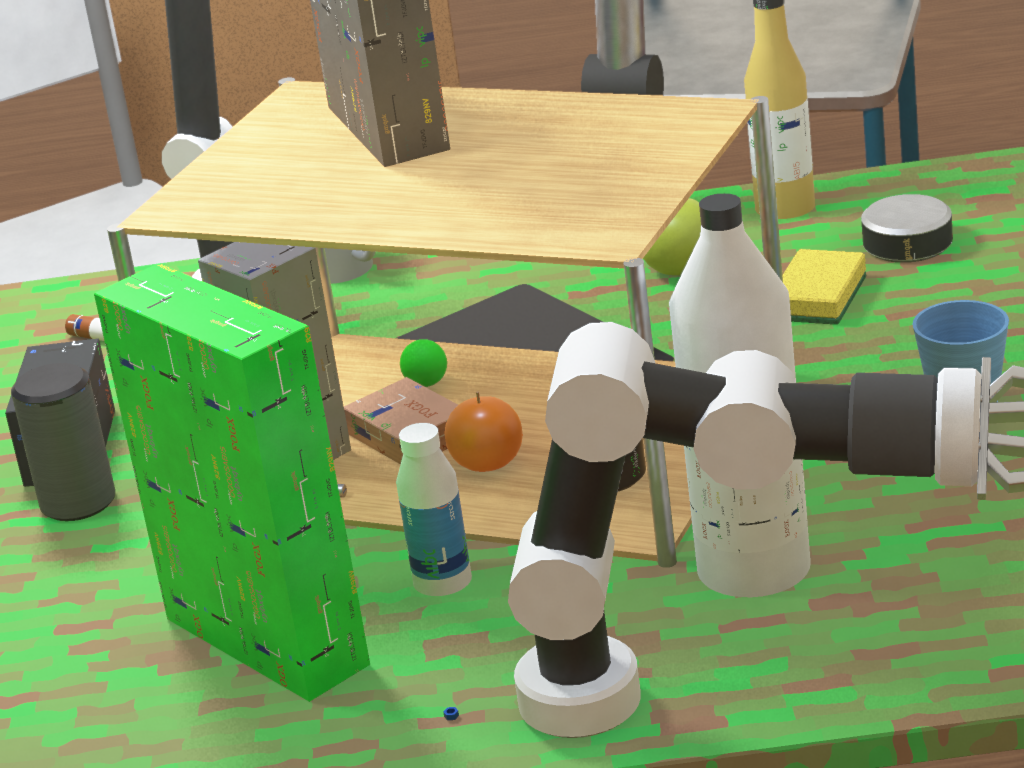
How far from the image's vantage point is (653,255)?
7.875ft

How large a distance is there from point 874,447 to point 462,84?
336.2cm

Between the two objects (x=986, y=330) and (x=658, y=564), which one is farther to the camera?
(x=986, y=330)

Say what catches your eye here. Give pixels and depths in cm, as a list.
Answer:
- bottle (705, 330): 182.9 cm

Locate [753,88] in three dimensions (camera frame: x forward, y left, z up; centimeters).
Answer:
(245.7, -23.4, 28.6)

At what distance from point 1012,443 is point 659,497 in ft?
1.168

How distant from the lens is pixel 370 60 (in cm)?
203.5

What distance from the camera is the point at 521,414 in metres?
2.217

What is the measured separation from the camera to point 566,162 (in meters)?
2.042

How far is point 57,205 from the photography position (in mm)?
3498

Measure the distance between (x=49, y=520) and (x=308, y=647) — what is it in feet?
1.301

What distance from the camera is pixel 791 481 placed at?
190.1 cm

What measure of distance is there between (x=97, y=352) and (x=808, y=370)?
2.082 feet

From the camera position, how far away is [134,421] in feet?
6.254

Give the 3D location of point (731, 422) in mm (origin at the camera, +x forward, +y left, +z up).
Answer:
(1683, -145, -26)

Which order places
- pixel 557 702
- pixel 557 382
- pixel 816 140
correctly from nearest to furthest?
pixel 557 382, pixel 557 702, pixel 816 140

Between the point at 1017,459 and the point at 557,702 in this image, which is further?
the point at 1017,459

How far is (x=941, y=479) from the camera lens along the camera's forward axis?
1.680m
